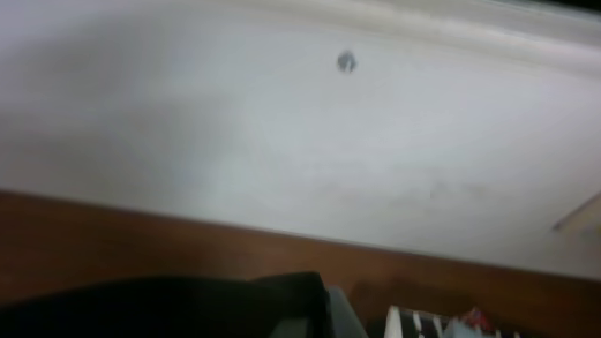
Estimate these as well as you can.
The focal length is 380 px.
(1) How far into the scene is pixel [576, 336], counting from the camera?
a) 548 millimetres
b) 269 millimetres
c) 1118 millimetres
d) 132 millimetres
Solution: a
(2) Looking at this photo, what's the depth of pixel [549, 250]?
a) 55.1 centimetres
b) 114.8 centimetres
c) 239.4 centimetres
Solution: a
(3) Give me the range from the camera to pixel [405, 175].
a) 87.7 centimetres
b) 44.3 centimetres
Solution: b
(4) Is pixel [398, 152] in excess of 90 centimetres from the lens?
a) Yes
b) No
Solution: b
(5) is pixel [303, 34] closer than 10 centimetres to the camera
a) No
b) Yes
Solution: a
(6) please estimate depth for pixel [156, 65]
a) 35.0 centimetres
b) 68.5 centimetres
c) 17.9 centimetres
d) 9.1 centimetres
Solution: a
